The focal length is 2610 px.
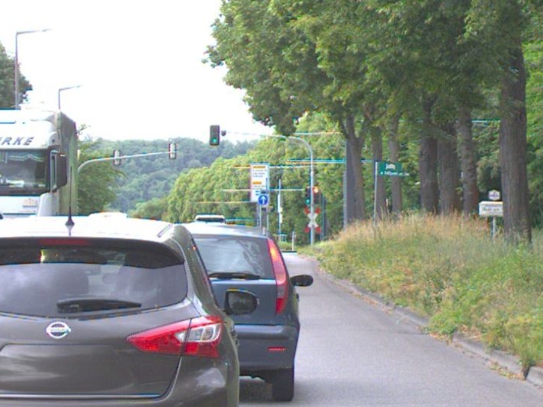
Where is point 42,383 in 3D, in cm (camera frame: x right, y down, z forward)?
(-109, 85, 1237)

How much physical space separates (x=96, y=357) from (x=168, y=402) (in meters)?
0.40

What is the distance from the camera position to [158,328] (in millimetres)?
12515

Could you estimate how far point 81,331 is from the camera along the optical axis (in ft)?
40.7

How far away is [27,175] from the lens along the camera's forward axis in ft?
186

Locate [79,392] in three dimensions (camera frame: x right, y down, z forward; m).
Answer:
(-0.91, 0.90, 12.40)

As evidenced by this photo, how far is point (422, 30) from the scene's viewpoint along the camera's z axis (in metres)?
49.9

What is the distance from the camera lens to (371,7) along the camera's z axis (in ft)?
181

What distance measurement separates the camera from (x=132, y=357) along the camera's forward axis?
1232 centimetres

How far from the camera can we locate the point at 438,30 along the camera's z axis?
49732 millimetres

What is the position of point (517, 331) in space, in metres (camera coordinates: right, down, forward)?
(2.74, 1.42, 29.10)

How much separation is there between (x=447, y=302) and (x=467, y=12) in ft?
31.0

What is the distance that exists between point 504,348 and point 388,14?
80.9 ft

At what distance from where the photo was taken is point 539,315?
93.2ft

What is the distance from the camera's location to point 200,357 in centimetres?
1209
